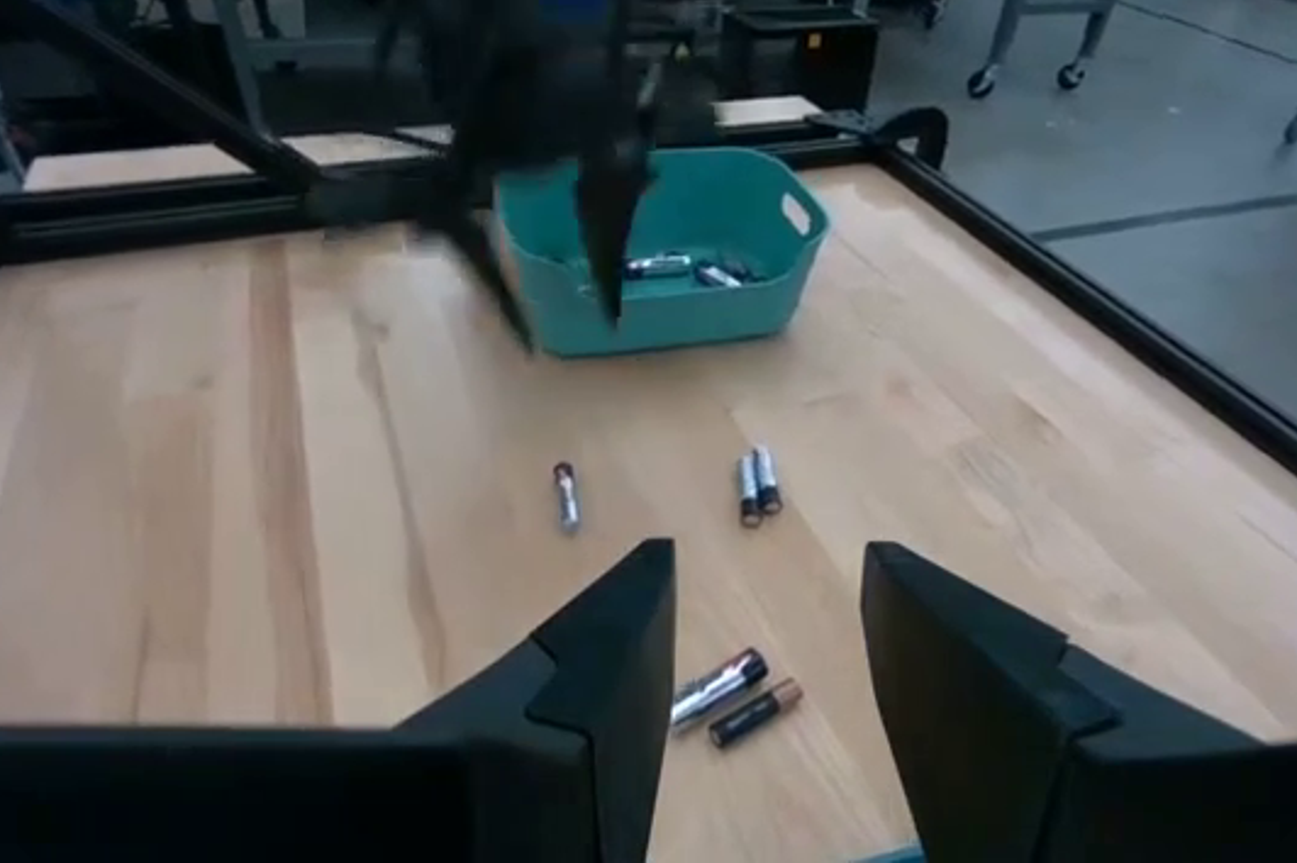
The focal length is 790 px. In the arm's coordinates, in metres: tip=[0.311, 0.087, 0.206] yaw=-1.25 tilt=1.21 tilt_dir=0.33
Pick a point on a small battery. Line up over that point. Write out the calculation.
Small battery: at (752, 518)
Going straight down, the gripper lands: below the picture
Offset right in the picture ≈ 0.014 m
Offset up in the picture ≈ 0.206 m
Picture right, in the arm's axes = (cos(yaw), sin(yaw)) = (cos(-1.25), sin(-1.25)) = (0.315, -0.949)
Picture up, in the arm's axes = (-sin(yaw), cos(yaw)) = (0.949, 0.315)
Move = offset right × picture right + offset up × picture up = 0.014 × (0.315, -0.949) + 0.206 × (0.949, 0.315) = (0.200, 0.052) m
Goal = tip + move = (0.311, 0.087) + (0.200, 0.052) = (0.511, 0.139) m
Distance to move = √(0.200² + 0.052²) = 0.207 m
Lined up before the move (within 0.02 m)? 0.207 ≥ 0.02, so no
